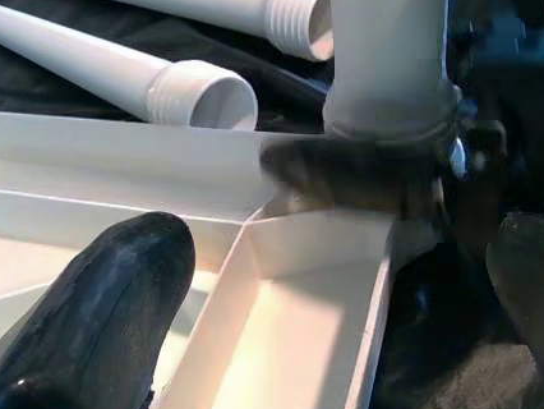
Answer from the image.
Q1. Quick one: the spot at [332, 90] or the spot at [248, 3], which is farther out from the camera?
A1. The spot at [248, 3]

Q2. Ranking the spot at [529, 90] and the spot at [82, 0] by distance from the camera, which comes out farther?
A2. The spot at [82, 0]

Q3. Okay, the spot at [116, 277] versus the spot at [189, 128]: which one's closer to the camera?
A3. The spot at [116, 277]

Q4. Can you tell how far the spot at [50, 249] is from the camera? Roughly is fine.
A4. 21 cm

Q5. Distance between the spot at [248, 3] and the spot at [116, 277] please
Roughly is fine.
A5. 27 cm

